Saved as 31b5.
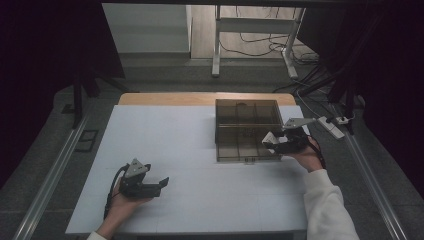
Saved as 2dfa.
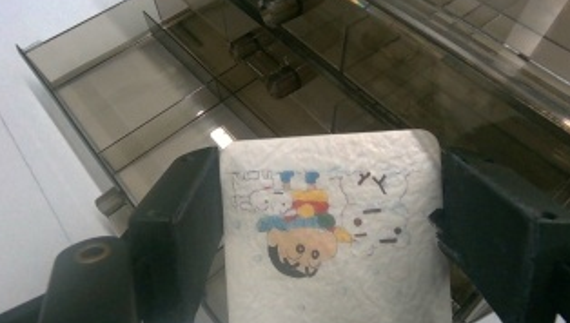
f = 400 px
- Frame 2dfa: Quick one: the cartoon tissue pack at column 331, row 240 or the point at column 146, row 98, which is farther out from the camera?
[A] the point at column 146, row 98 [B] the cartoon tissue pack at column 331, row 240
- [A] the point at column 146, row 98
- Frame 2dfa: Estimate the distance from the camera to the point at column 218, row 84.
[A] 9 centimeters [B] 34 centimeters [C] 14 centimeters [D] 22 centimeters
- [D] 22 centimeters
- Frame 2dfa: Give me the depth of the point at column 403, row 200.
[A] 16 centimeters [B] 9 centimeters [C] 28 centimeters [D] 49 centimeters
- [B] 9 centimeters
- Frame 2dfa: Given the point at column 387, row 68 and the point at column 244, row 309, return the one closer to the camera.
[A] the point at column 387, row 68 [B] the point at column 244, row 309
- [B] the point at column 244, row 309
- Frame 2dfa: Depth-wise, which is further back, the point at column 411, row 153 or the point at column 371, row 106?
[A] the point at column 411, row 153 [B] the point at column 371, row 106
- [B] the point at column 371, row 106
